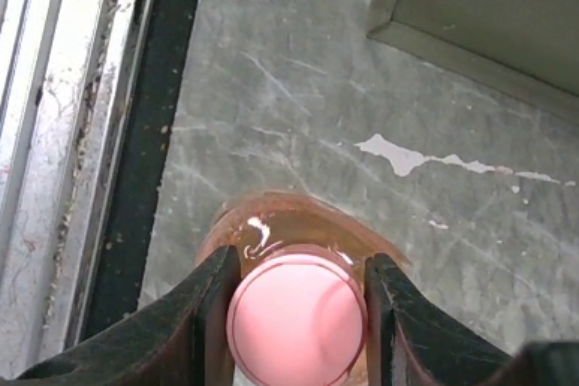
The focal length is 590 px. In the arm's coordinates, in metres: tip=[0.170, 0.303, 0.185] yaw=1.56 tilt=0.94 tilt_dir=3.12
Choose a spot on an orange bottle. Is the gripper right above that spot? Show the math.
Orange bottle: pixel (296, 323)
Going straight down, the gripper lands at: (317, 258)
Error right in the image ≈ -0.004 m
Error up in the image ≈ -0.012 m
Image right, in the arm's axes = (cos(yaw), sin(yaw)) = (cos(1.56), sin(1.56)) = (0.011, 1.000)
Image up, in the arm's axes = (-sin(yaw), cos(yaw)) = (-1.000, 0.011)
Move = error right × image right + error up × image up = -0.004 × (0.011, 1.000) + (-0.012) × (-1.000, 0.011) = (0.012, -0.004) m
Target = tip + move = (0.170, 0.303) + (0.012, -0.004) = (0.182, 0.299) m
Length of the move = √(0.012² + (-0.004)²) = 0.013 m
Lined up (within 0.02 m)? 0.013 < 0.02, so yes
